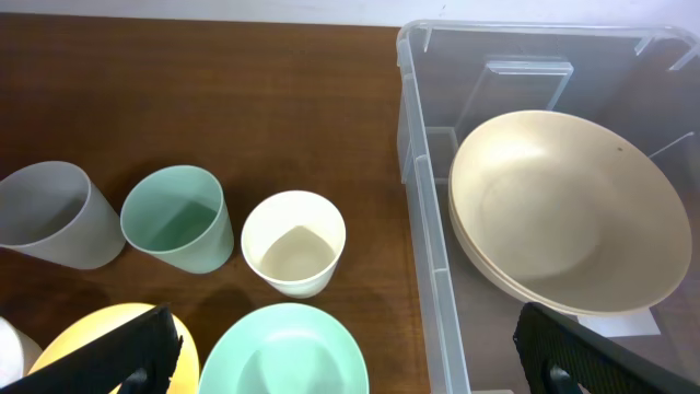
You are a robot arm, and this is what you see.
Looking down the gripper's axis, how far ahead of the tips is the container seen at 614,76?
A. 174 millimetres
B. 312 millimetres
B. 312 millimetres
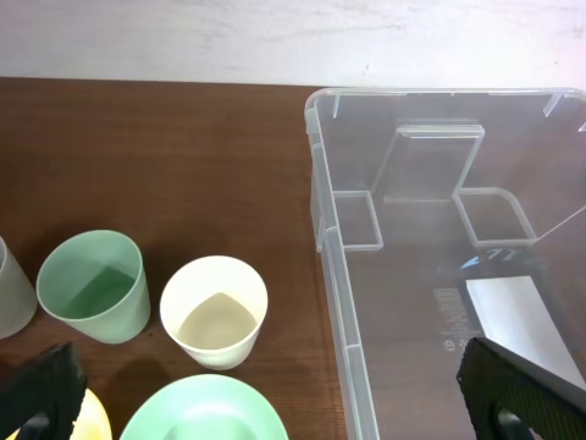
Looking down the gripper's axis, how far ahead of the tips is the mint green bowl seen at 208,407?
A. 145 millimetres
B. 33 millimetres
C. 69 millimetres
A. 145 millimetres
